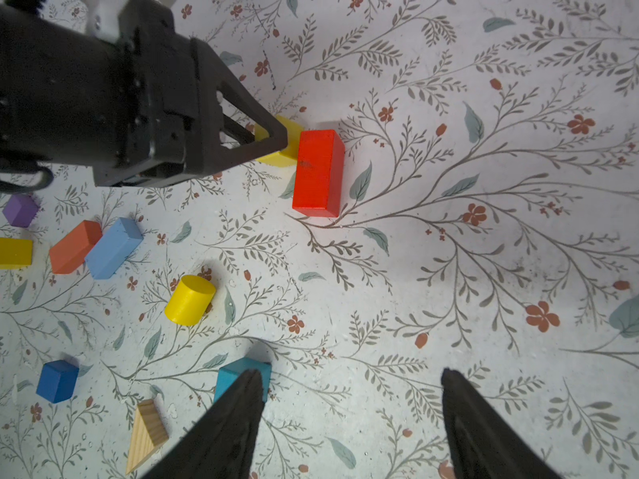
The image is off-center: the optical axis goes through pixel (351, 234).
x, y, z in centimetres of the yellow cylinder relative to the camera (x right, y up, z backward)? (-13.3, -4.9, -22.5)
